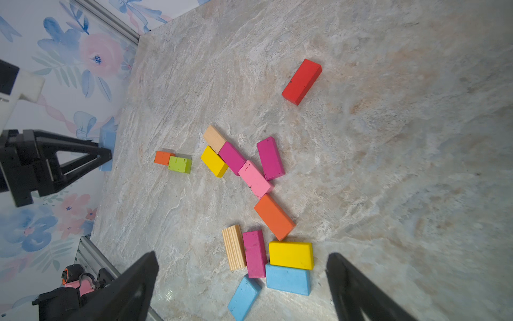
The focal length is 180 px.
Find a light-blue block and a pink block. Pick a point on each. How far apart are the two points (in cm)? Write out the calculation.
Light-blue block: pixel (286, 279), depth ≈ 24.4 cm
Pink block: pixel (260, 186), depth ≈ 28.8 cm
Offset in the image plane ≈ 11.5 cm
Depth offset = 28.8 - 24.4 = 4.4 cm
Distance = sqrt(offset in the image plane^2 + depth offset^2) = sqrt(11.5^2 + 4.4^2) = 12.3 cm
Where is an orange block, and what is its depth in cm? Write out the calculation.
Position in the image: (278, 222)
Edge pixels: (266, 224), (282, 209)
Apparent size = sqrt((282 - 266)^2 + (224 - 209)^2) = 22 px
Actual size ≈ 3.3 cm
Depth = focal length * actual size / apparent size = 180 * 3.3 / 22 = 27.0 cm
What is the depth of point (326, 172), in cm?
25.7
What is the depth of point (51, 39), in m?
0.543
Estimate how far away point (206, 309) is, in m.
0.317
